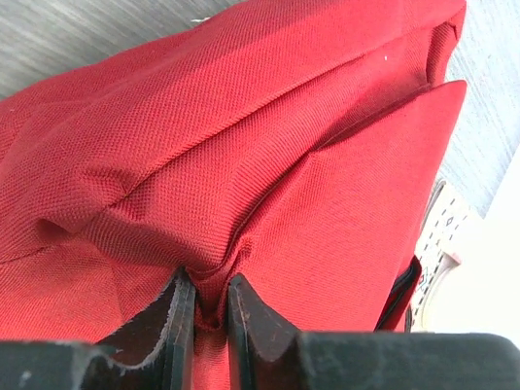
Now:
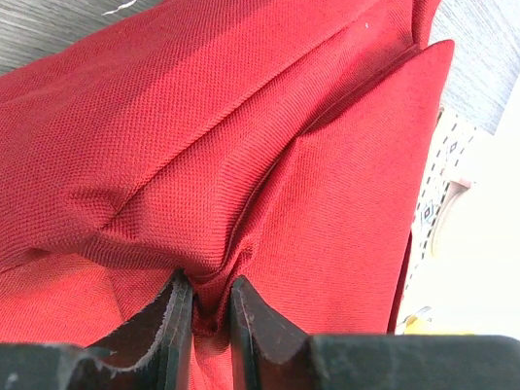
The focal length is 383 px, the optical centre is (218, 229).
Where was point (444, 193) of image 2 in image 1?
[438, 263]
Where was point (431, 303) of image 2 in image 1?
hidden
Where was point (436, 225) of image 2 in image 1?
[428, 294]
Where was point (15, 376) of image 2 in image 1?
on the gripper
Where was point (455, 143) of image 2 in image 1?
[451, 218]
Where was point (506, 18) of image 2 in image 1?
[500, 118]
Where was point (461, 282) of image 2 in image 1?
hidden
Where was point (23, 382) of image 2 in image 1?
on the gripper
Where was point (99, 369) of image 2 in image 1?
on the gripper
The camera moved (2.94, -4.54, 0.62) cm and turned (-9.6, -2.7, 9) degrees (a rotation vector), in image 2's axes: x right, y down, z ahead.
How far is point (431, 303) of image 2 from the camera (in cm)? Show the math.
Match in image 1: hidden, so can't triangulate
Estimated depth: about 68.9 cm
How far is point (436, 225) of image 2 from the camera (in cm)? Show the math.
Match in image 1: (428, 294)
Lens distortion: small
With the camera's turn undone = (428, 294) rotated by (9.6, 2.7, -9) degrees = (453, 195)
Shift in y = 195 - 225 = -30 px
Pixels from centre = 195 - 229 = -34 px
Depth = (focal length * move down - pixels from centre * move ahead) / shift = (383 * (-4.54) - (-34) * 0.62) / (-30) = (-1738.82 - (-21.08)) / (-30) = -1717.74 / (-30) = 57.3 cm
